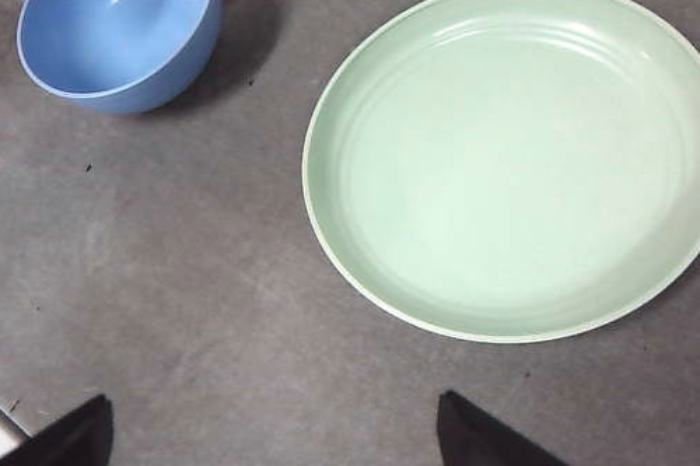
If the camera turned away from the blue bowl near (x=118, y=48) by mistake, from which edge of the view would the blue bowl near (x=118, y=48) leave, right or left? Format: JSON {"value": "left"}
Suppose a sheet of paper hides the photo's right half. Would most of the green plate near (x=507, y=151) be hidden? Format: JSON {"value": "yes"}
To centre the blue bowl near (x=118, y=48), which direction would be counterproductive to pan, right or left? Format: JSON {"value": "right"}
